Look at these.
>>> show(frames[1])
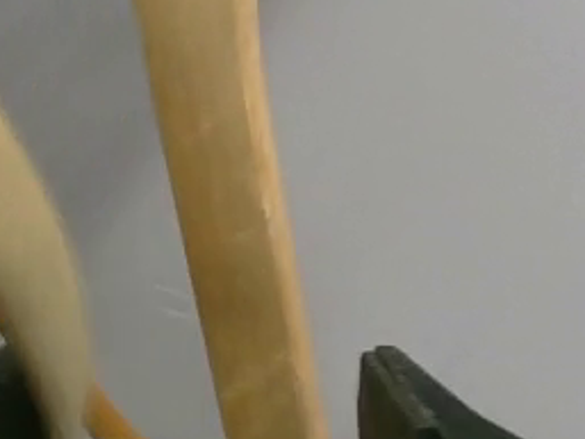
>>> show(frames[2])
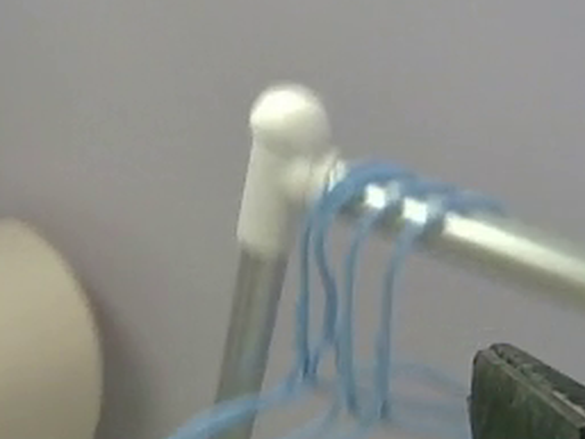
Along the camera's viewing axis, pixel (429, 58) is 0.62 m out.
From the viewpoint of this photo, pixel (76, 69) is 0.76 m away.
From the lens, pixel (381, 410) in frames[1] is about 0.13 m away.
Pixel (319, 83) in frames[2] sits 0.66 m from the camera.
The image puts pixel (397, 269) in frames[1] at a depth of 0.48 m.
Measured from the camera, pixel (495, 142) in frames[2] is 0.62 m away.
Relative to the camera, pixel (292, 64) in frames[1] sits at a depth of 0.46 m.
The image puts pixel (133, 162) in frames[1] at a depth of 0.51 m.
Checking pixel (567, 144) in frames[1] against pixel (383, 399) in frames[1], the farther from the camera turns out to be pixel (567, 144) in frames[1].
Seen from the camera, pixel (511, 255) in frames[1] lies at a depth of 0.46 m.
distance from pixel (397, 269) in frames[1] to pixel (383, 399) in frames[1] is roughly 0.36 m
